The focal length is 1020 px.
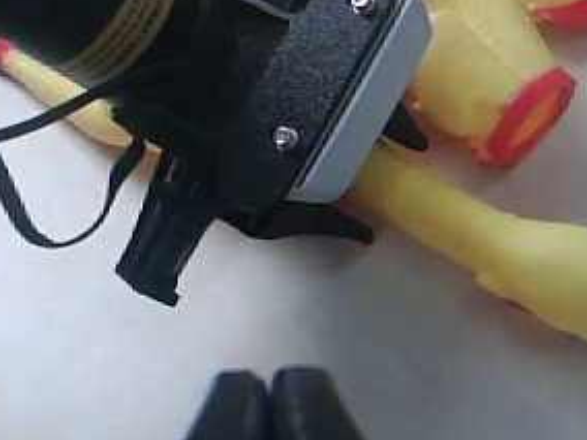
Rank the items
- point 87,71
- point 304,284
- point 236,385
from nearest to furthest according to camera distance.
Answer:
point 236,385 < point 87,71 < point 304,284

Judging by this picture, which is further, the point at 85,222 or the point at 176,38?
the point at 85,222

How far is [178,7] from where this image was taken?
296mm

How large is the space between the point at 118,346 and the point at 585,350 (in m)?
0.187

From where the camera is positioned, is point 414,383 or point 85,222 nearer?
point 414,383

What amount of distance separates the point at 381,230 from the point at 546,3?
0.134 meters

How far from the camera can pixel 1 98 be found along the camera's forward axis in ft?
1.671

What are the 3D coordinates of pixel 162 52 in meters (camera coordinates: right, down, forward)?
(-0.039, -0.050, 0.299)

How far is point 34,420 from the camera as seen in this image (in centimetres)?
41.0

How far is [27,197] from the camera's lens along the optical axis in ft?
1.552

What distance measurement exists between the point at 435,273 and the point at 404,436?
0.071 metres

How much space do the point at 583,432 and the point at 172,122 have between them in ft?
0.634

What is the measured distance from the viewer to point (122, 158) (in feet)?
1.459

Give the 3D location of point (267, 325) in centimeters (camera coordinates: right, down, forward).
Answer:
(-1.1, 4.3, 42.2)

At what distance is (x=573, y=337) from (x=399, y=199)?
0.281 feet

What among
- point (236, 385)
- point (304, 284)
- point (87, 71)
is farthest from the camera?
point (304, 284)

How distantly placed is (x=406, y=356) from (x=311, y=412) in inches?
12.14

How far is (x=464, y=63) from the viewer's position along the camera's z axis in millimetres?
405

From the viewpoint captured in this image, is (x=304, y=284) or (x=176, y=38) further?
(x=304, y=284)

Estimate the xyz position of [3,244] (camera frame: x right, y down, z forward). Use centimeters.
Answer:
(-13.2, 1.1, 46.0)

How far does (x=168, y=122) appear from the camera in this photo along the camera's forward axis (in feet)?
1.026

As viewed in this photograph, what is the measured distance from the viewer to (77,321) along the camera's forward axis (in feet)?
1.420

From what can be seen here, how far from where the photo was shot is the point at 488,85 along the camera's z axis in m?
0.404
